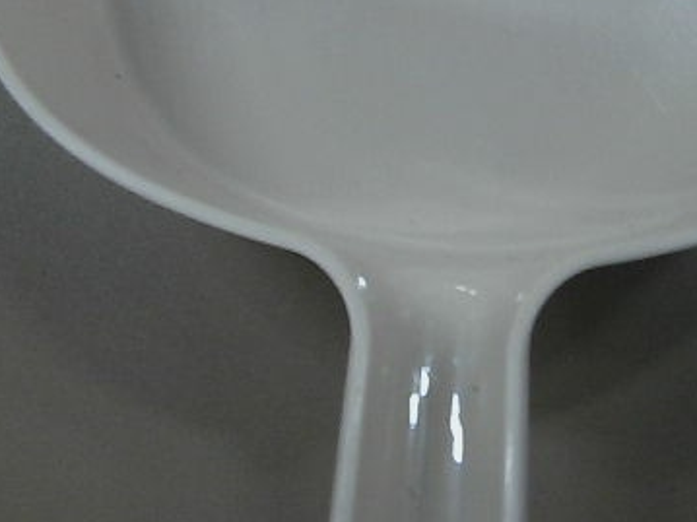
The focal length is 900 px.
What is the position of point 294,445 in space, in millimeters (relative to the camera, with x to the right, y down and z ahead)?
(-12, 43, 219)

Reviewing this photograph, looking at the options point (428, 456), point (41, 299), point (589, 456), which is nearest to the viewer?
point (428, 456)

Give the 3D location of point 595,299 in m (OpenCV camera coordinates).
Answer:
(0.059, 0.010, 0.214)

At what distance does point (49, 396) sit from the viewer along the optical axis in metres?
0.229

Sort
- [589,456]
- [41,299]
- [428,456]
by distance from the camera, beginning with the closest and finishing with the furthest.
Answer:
[428,456]
[589,456]
[41,299]

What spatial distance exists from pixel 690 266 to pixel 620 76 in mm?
51

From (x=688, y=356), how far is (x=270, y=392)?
10.0cm

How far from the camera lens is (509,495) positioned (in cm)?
15.4

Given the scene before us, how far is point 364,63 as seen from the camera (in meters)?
0.228

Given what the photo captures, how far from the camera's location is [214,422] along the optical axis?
223 mm

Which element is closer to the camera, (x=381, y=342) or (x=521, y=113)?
(x=381, y=342)

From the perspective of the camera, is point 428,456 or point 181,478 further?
point 181,478

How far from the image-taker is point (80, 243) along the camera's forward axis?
0.764 ft

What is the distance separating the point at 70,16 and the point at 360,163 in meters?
0.078

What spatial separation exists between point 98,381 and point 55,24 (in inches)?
3.33

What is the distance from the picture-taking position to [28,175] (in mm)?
237

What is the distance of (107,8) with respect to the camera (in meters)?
0.238

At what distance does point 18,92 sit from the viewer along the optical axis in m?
0.175

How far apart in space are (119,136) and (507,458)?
0.349ft

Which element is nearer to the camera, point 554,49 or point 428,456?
point 428,456

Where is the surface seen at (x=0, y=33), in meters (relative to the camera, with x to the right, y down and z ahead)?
(-0.068, -0.045, 0.184)

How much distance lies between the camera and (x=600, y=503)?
0.208 m

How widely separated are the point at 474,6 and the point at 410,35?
1.8 centimetres
